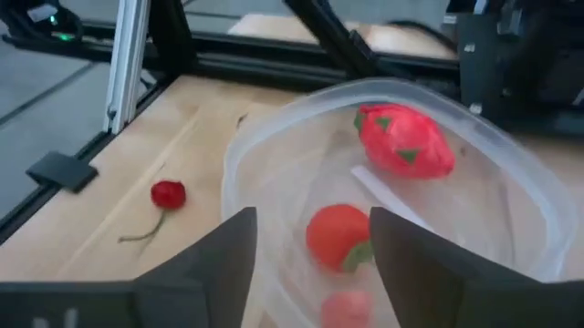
- How much should the hand move up or down, in its own frame, to line up with the tomato?
- Offset is 3.8 cm down.
- Right or left: which way to slide the gripper toward the container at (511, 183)?
- That's right.
- Compute the x-y correction (gripper frame, no approach) needed to point the gripper at the strawberry.
- Shift 6.6 cm to the right and 0.3 cm up.
- gripper has to go right for the tomato?
- yes
- Forward gap along the gripper's pointing direction between gripper tips and the strawberry?
- I'd say 9.5 cm.
